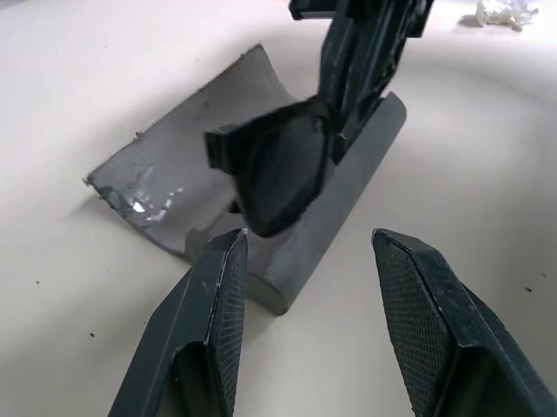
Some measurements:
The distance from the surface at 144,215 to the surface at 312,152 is 104 mm.
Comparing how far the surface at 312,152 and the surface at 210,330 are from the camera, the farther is the surface at 312,152.
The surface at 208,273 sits 74 mm from the camera.
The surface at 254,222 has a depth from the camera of 135 mm.
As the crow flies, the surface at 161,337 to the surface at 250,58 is 213 mm.
